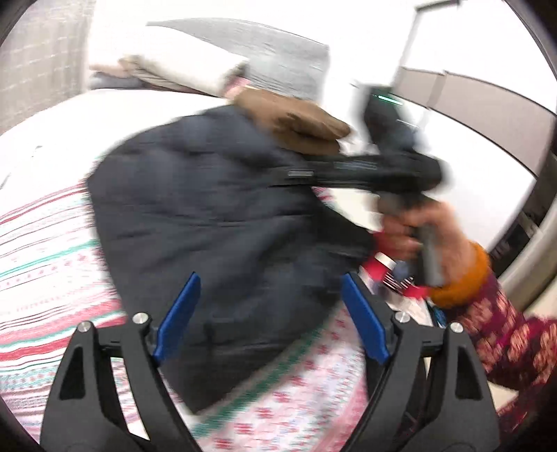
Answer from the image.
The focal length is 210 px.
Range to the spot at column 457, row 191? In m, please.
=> 0.781 metres
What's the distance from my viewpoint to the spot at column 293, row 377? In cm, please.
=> 22.7 centimetres
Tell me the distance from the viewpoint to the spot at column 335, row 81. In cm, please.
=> 158.6 centimetres
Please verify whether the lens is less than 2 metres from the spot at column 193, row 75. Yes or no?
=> yes
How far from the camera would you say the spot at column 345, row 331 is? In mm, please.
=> 307 millimetres
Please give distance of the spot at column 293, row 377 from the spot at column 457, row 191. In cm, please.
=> 111.9 centimetres
